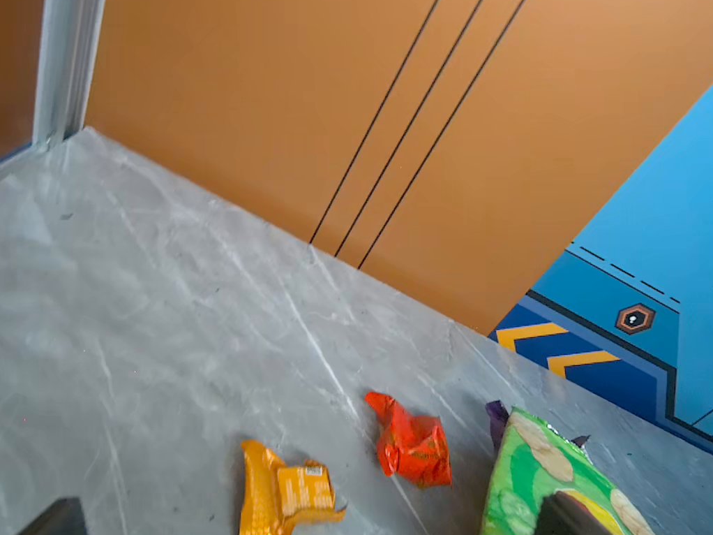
If the small red packet located at column 410, row 448 were pushed sideways until it fit snugly against the small orange packet located at column 289, row 495, which way would it travel in the photo, right or left? left
To slide the small orange packet located at column 289, row 495 horizontally in the image until it touches the small red packet located at column 410, row 448, which way does the small orange packet located at column 289, row 495 move, right or left? right
Suppose the large green chip bag located at column 545, row 466 gets nudged to the right in the picture; would it end up more centred? no
